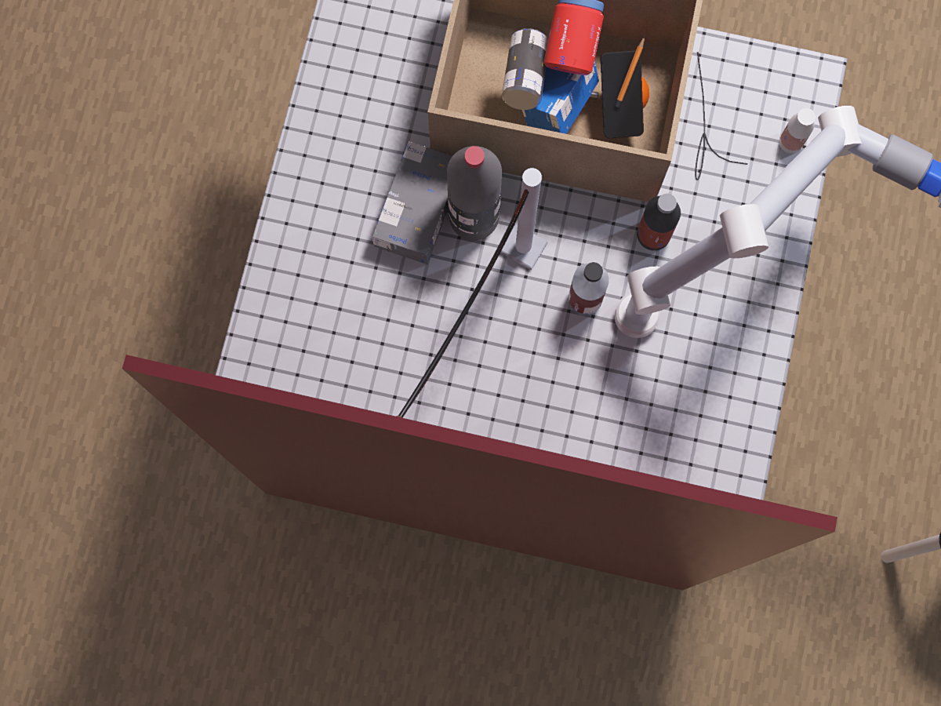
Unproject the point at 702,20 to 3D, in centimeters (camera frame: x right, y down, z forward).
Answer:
(56.7, -81.3, 363.9)

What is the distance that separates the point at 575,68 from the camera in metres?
2.413

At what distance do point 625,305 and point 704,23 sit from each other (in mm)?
1365

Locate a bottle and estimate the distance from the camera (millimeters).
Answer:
(659, 222), 2445 millimeters

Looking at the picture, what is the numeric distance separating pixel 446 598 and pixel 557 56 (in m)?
1.405

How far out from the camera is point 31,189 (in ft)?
11.642

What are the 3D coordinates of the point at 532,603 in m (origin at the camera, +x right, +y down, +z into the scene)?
(0.139, 0.564, 3.344)

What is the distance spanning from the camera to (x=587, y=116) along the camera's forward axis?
103.48 inches

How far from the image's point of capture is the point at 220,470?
11.178 feet

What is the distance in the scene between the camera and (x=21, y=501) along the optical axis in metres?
3.392

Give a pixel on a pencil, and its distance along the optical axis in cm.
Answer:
(630, 74), 251.4 cm

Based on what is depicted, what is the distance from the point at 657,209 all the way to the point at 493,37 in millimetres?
481

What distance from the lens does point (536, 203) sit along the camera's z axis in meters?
2.309

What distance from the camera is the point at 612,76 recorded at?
2.532 metres

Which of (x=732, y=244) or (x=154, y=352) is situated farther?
(x=154, y=352)

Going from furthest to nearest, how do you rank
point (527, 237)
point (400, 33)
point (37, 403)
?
point (37, 403) > point (400, 33) > point (527, 237)

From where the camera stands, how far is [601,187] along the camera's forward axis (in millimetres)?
2574

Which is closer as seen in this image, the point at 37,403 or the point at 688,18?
the point at 688,18

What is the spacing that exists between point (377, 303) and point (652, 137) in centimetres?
56.6
